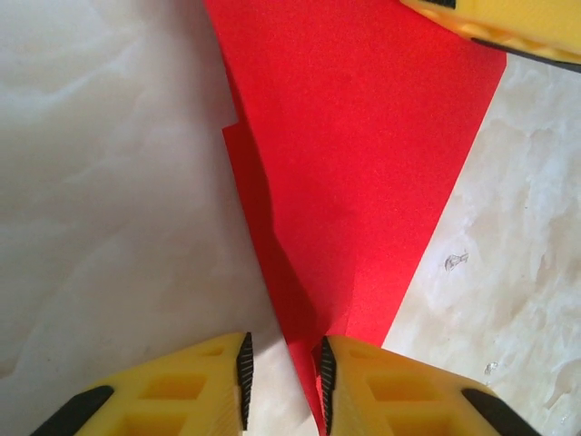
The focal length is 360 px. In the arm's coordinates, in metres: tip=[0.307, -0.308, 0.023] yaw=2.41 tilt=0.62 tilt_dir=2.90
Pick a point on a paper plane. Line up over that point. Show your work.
Paper plane: pixel (354, 163)
Spot straight below the gripper: (273, 339)
Offset right in the image ≈ 0.026 m
Offset up in the image ≈ 0.049 m
Image right, in the arm's axes = (cos(yaw), sin(yaw)) = (cos(2.41), sin(2.41)) = (-0.744, 0.668)
Image up, in the arm's axes = (-sin(yaw), cos(yaw)) = (-0.668, -0.744)
Move = offset right · image right + offset up · image up = 0.026 · (-0.744, 0.668) + 0.049 · (-0.668, -0.744) = (-0.052, -0.019) m
Goal = tip + move = (0.307, -0.308) + (-0.052, -0.019) = (0.255, -0.327) m
Length of the move = √((-0.052)² + (-0.019)²) = 0.055 m
Lined up before moving (within 0.02 m)? 0.055 ≥ 0.02, so no
